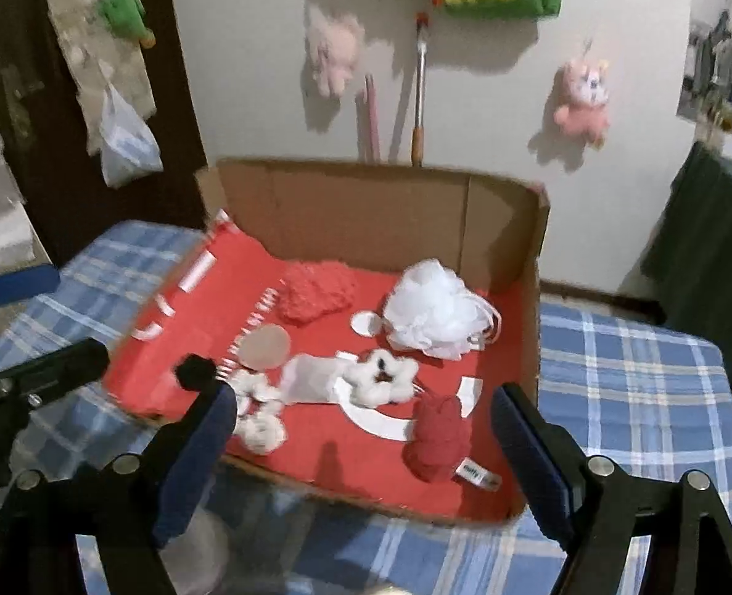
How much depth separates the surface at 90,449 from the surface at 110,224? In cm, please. 80.0 cm
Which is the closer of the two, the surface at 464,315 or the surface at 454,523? The surface at 454,523
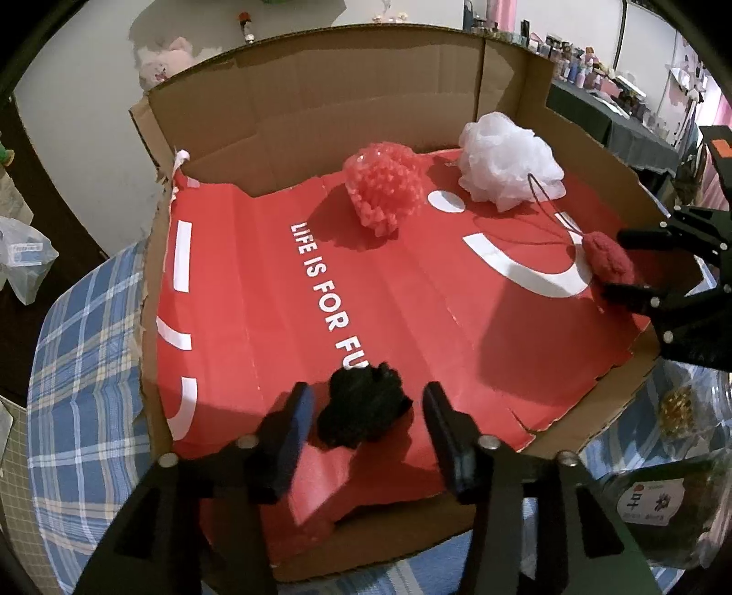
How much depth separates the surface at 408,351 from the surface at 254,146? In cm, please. 3.0 cm
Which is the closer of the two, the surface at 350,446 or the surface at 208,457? The surface at 208,457
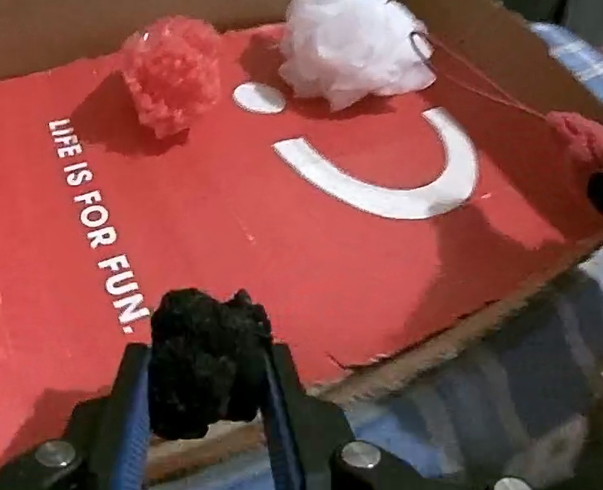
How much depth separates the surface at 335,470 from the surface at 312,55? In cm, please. 20.3 cm
